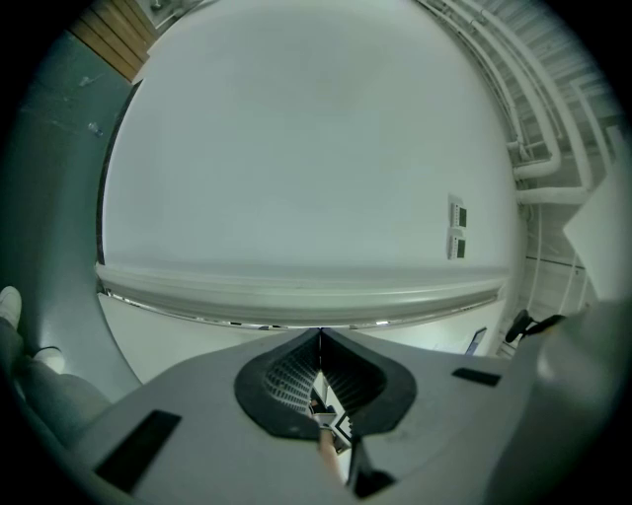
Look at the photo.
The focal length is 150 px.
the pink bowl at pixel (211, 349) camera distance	not found
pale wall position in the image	(296, 147)
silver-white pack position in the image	not visible
